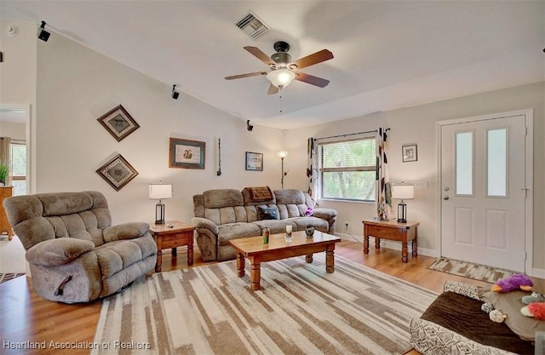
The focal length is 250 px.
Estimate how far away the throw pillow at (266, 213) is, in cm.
459.6
